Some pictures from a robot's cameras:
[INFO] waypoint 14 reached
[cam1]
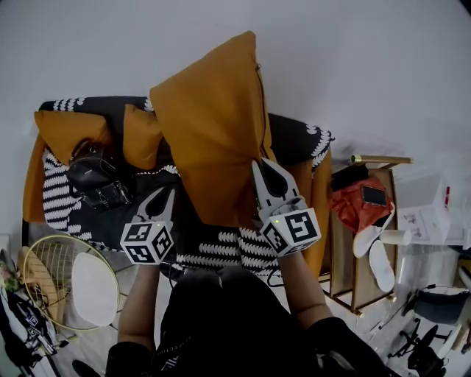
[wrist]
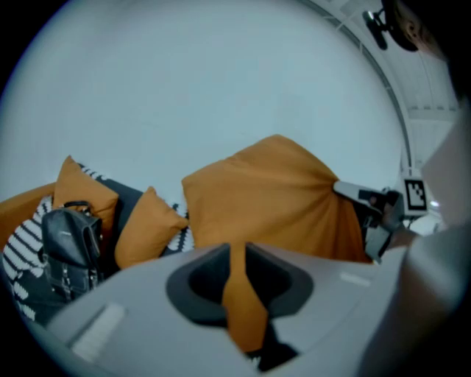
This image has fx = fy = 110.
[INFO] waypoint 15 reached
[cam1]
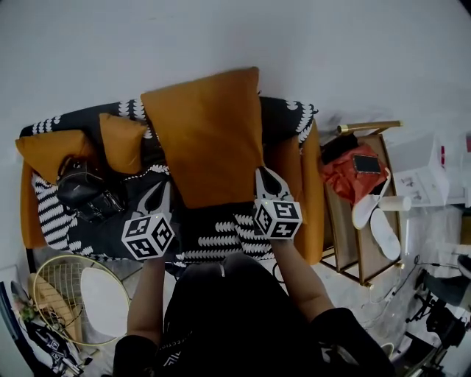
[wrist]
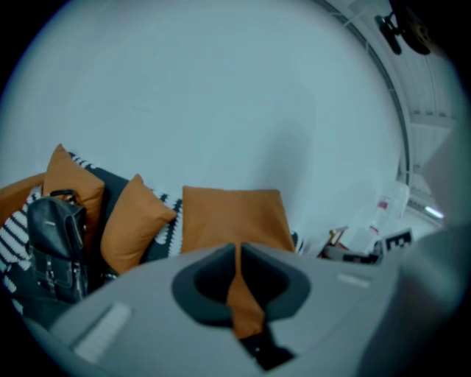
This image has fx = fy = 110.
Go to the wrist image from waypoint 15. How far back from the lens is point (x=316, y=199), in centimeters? Estimated at 52 centimetres.
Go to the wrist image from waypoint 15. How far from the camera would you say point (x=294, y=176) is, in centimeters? I'd say 46 centimetres.
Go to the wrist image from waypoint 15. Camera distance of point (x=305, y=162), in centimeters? That's 45 centimetres.
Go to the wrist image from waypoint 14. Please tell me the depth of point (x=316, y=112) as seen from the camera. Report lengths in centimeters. Looks like 41 centimetres.
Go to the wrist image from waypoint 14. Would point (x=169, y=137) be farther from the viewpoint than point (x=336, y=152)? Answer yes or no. no
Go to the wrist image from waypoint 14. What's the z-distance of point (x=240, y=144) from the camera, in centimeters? About 42 centimetres.
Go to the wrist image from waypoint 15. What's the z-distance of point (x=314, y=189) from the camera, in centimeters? Its depth is about 50 centimetres.
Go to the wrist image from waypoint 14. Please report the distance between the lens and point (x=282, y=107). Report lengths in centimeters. Maybe 39 centimetres.
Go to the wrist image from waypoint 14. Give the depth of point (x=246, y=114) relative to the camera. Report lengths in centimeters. The camera is 39 centimetres from point (x=246, y=114).
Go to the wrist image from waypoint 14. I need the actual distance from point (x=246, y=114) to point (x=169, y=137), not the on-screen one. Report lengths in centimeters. I get 31 centimetres.
